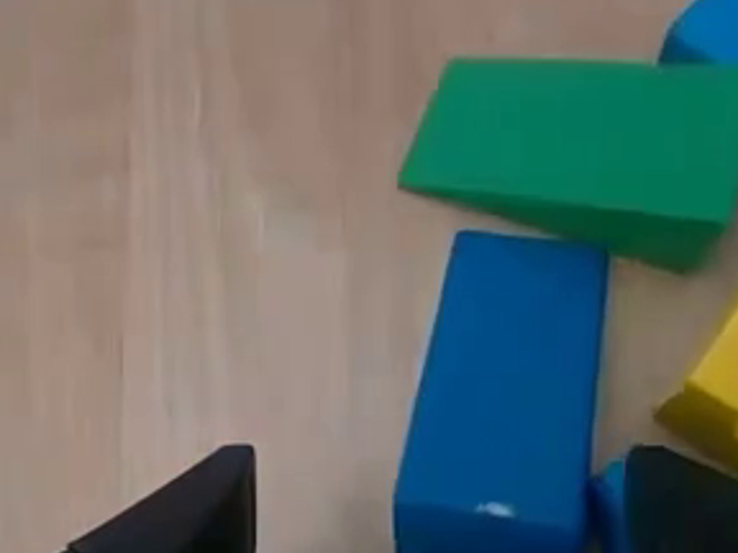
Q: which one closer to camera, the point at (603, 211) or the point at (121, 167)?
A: the point at (603, 211)
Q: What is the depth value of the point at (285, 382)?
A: 161 millimeters
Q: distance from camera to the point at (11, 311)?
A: 173 millimeters
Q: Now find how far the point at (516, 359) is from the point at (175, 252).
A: 75 millimeters
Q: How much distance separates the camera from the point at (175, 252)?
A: 173 millimeters
